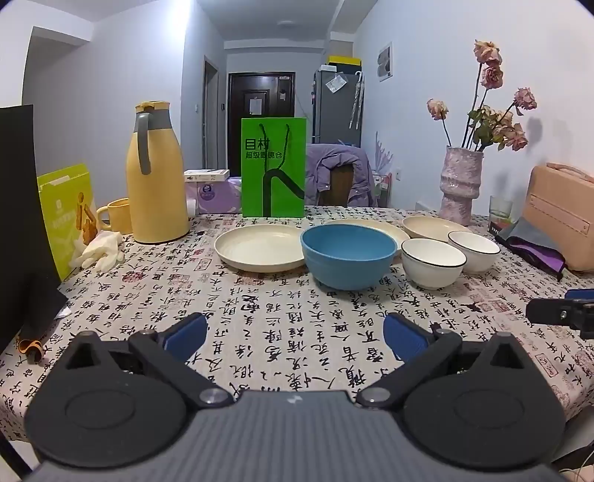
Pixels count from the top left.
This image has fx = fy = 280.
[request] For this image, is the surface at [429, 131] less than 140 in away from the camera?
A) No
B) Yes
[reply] B
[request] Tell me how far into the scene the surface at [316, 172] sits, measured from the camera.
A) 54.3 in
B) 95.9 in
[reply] A
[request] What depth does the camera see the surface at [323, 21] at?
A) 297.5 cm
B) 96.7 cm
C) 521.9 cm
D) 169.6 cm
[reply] A
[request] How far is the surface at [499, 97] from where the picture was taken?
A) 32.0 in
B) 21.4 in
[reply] A
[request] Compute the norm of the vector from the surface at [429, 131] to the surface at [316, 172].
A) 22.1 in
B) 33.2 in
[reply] B
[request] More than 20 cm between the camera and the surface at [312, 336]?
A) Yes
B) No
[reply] A
